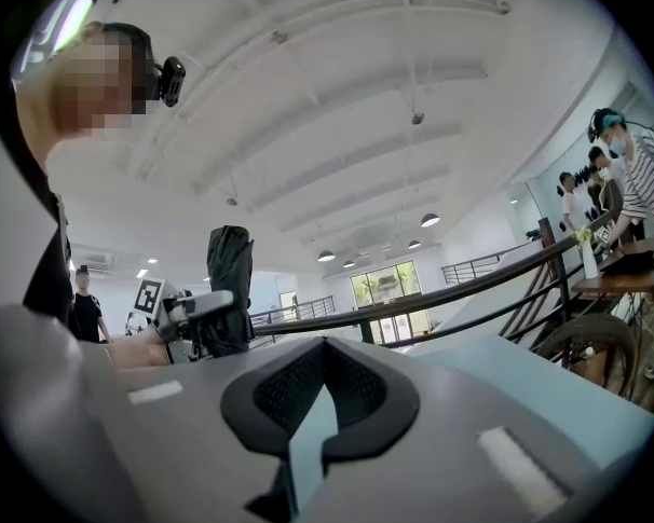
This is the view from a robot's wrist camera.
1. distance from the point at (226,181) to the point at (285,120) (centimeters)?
170.5
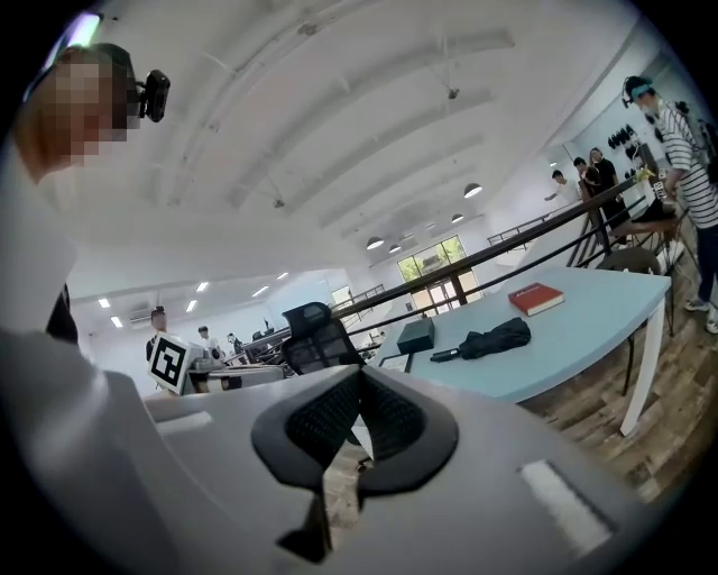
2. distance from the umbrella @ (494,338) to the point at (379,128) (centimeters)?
386.8
